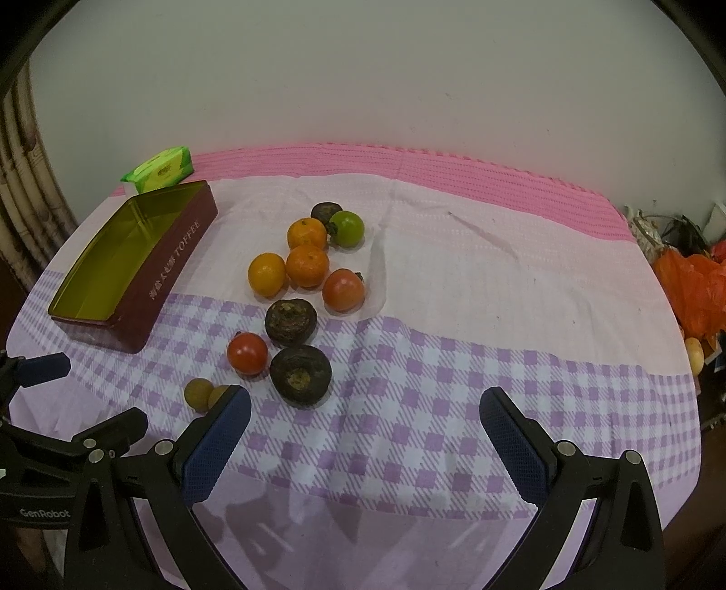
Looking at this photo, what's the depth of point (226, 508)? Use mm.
138 millimeters
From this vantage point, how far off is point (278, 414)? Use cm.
19 centimeters
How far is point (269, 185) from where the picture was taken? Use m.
0.38 meters
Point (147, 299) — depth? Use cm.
21 centimeters
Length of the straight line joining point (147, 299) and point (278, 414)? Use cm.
17 centimeters
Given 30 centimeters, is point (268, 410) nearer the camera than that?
yes
